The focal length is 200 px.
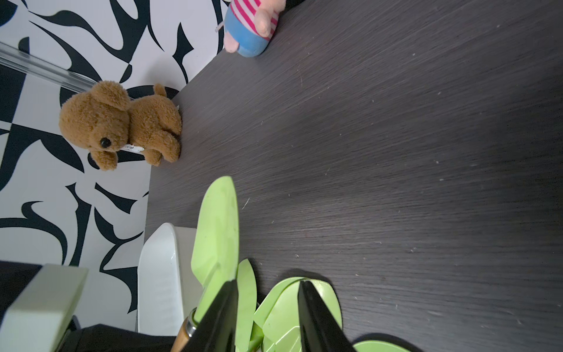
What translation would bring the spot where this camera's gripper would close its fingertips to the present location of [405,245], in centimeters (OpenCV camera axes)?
(11.6, 0.4, 7.6)

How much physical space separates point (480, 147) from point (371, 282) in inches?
5.29

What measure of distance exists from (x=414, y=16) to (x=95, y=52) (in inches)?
26.88

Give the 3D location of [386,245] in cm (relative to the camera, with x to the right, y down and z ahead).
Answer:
(10.5, 5.8, 18.0)

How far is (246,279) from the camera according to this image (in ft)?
0.90

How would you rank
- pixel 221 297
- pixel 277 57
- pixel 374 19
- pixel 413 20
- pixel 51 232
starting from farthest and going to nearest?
1. pixel 51 232
2. pixel 277 57
3. pixel 374 19
4. pixel 413 20
5. pixel 221 297

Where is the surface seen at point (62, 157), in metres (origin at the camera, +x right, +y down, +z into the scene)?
(-0.557, -0.050, 0.526)

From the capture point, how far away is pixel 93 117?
15.31 inches

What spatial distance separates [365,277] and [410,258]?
4.3 cm

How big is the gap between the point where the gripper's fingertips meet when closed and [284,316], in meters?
0.16

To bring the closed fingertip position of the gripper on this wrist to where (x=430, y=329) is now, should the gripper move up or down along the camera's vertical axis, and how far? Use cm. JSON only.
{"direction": "down", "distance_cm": 5.9}

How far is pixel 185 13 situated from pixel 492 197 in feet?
1.82

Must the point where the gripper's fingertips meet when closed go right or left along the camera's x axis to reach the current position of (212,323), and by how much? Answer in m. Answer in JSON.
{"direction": "left", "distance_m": 0.022}

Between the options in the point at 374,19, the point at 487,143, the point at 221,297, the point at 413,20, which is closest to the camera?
the point at 221,297

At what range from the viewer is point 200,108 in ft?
1.54

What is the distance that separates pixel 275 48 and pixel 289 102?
106 mm

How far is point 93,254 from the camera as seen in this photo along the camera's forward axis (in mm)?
533

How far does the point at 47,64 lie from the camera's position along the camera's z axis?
20.59 inches

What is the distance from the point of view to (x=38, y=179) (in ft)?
1.60

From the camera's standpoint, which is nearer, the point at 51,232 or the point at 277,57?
the point at 277,57

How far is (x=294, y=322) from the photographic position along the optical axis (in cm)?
21.6

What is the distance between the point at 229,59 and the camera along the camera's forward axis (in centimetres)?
41.6

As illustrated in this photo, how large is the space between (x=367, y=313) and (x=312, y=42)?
30.8 cm

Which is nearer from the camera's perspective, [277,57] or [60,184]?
[277,57]

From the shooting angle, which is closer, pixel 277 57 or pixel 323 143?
pixel 323 143

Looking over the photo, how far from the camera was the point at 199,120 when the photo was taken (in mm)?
461

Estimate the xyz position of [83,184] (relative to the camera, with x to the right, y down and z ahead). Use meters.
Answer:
(-0.519, 0.019, 0.546)
